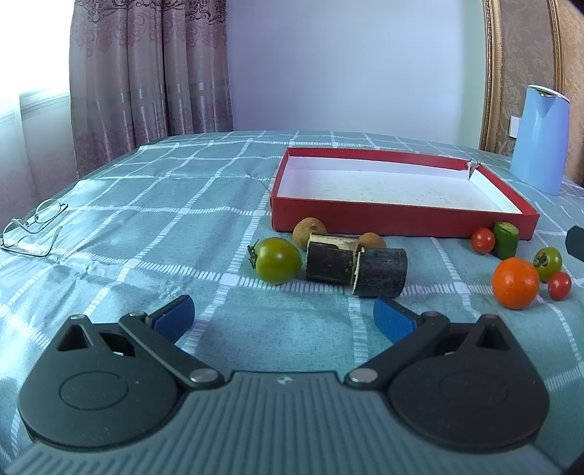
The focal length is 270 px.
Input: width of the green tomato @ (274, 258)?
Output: 1.3 in.
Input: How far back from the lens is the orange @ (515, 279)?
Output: 5.7 in.
